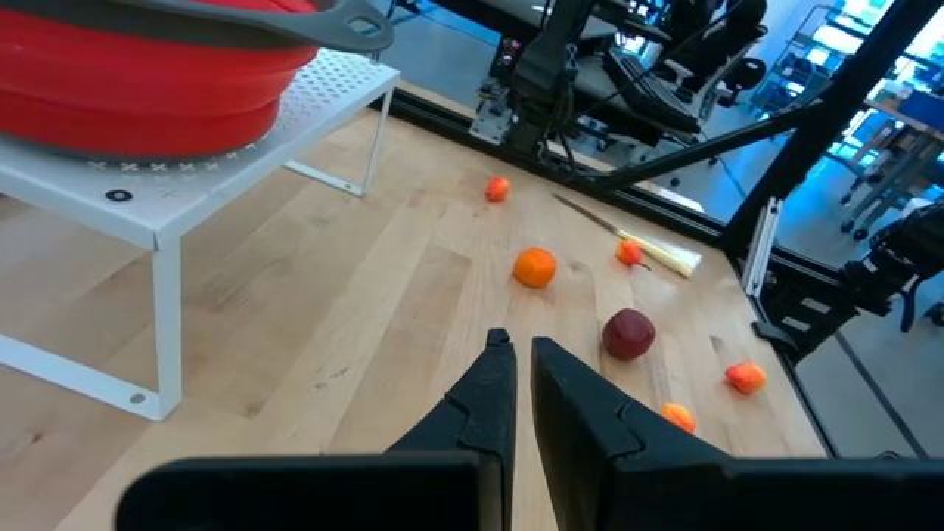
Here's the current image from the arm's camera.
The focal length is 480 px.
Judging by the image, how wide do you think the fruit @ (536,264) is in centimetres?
4.2cm.
